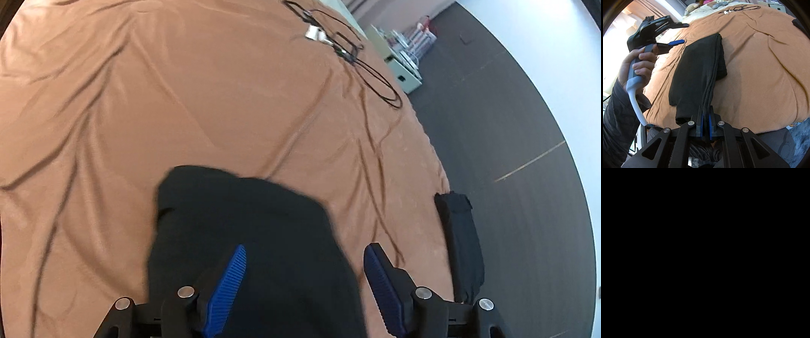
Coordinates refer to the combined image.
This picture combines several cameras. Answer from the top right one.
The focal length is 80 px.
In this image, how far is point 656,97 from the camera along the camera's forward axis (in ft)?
1.147

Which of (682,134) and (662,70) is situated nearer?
(682,134)

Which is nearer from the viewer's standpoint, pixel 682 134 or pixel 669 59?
pixel 682 134

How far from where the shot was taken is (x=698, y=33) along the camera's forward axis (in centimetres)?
40.1

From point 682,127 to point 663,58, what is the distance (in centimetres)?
61.1

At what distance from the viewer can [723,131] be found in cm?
6.9

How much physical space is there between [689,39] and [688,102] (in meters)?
0.396

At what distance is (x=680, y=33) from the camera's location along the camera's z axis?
0.621 meters

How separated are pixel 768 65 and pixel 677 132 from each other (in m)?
0.185

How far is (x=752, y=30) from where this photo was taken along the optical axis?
7.73 inches

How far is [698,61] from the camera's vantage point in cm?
21.1

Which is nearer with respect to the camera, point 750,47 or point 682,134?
point 682,134

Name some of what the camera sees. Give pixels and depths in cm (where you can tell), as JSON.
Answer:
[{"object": "bed", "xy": [764, 67], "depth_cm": 13.0}, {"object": "black pants", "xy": [696, 72]}]

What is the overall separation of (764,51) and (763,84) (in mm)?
90

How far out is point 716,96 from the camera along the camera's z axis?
17.8cm

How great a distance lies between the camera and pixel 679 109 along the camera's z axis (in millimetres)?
183

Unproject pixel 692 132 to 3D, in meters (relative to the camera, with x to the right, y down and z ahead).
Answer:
(-0.013, 0.042, 0.068)

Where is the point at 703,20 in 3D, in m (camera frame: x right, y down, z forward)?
(-0.023, -0.538, 0.494)
